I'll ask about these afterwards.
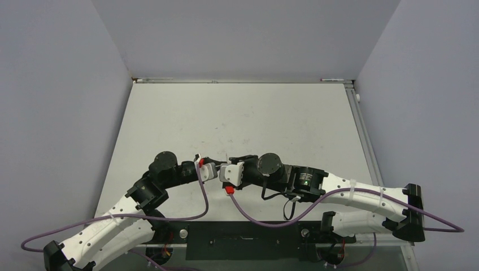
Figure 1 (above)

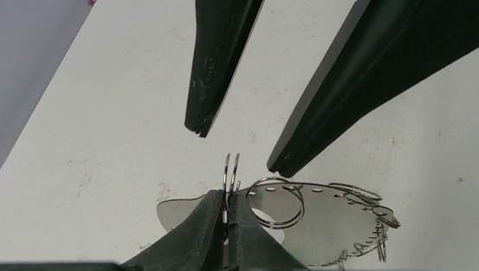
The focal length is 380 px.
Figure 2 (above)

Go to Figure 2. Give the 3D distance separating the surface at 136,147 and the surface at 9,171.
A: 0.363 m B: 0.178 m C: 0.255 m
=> C: 0.255 m
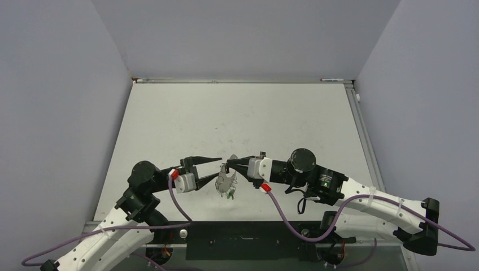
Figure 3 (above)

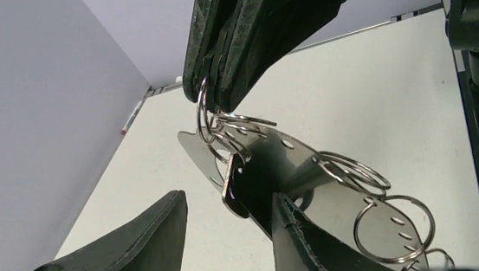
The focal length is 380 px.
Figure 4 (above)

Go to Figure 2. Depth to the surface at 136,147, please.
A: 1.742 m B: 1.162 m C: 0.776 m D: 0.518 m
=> D: 0.518 m
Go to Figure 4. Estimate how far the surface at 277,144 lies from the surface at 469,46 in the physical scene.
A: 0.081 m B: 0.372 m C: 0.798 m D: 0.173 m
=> B: 0.372 m
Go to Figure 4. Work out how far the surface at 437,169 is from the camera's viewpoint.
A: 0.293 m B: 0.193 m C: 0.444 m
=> C: 0.444 m
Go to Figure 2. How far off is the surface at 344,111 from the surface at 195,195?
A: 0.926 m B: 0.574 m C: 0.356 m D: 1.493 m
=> C: 0.356 m
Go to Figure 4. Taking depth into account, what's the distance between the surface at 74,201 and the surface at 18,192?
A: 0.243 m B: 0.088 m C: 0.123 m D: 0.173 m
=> C: 0.123 m
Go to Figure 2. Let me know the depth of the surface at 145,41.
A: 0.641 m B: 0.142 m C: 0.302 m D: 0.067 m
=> A: 0.641 m
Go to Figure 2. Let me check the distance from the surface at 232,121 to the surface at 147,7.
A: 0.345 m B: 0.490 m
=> A: 0.345 m
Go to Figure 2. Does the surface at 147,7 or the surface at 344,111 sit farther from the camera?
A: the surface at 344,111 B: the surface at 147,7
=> B: the surface at 147,7
